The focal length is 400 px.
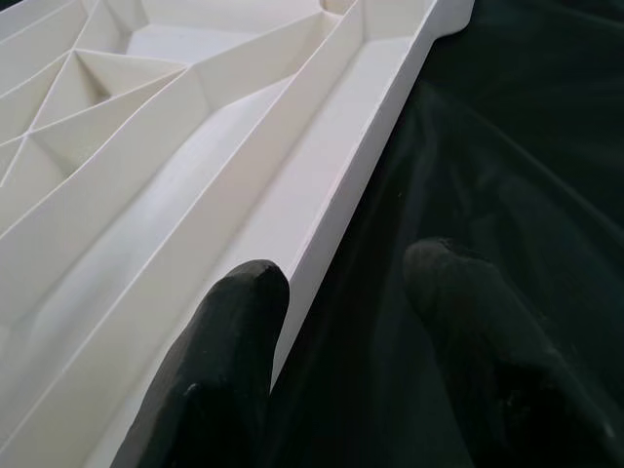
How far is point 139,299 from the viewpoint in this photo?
0.133 m

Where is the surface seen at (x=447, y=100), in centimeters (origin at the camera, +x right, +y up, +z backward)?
(7.2, 6.9, -21.3)

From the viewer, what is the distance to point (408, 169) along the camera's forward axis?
0.623 ft

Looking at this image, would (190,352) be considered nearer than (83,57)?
Yes

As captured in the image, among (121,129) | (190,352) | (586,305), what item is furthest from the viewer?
(121,129)

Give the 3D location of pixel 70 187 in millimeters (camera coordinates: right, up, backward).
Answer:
(-108, 18, -173)

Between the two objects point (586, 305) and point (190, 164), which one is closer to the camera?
point (586, 305)

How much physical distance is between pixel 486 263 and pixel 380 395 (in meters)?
0.067

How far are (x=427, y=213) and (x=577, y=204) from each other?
0.058m

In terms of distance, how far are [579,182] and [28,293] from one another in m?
0.233

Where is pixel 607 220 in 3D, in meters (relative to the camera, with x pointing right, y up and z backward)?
(0.111, 0.003, -0.149)

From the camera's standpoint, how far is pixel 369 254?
16.4 centimetres

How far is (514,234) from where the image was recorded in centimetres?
15.7

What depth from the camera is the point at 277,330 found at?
0.084 meters

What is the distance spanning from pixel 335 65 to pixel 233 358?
199 mm

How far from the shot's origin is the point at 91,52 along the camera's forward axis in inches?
8.89

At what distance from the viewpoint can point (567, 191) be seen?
0.529 feet

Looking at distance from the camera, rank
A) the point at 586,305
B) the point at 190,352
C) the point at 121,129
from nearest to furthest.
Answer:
the point at 190,352 < the point at 586,305 < the point at 121,129

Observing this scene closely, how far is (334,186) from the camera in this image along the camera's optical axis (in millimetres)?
135

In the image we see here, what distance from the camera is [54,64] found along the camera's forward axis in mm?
228

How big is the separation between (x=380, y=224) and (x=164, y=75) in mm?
151

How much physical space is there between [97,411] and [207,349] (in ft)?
0.295

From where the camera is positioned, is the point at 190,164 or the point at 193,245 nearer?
the point at 193,245
